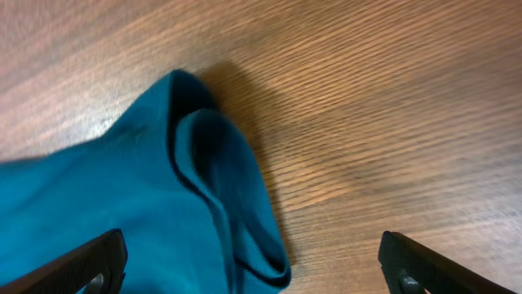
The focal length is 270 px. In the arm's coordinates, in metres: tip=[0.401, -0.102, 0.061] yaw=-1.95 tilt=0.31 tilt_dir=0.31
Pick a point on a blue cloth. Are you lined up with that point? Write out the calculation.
Blue cloth: at (149, 187)
Where the gripper would land: (282, 182)
Offset right in the image: about -0.083 m
Offset up in the image: about -0.005 m
Image right, in the arm's axes = (cos(yaw), sin(yaw)) = (cos(-1.95), sin(-1.95)) = (-0.370, -0.929)
Image up, in the arm's axes = (-sin(yaw), cos(yaw)) = (0.929, -0.370)
Move = offset right * image right + offset up * image up = -0.083 * (-0.370, -0.929) + (-0.005) * (0.929, -0.370) = (0.026, 0.079) m
New position = tip + move = (0.401, -0.102) + (0.026, 0.079) = (0.427, -0.023) m
Distance to move = sqrt(0.026^2 + 0.079^2) = 0.083 m
Lined up (within 0.02 m)? 0.083 >= 0.02, so no
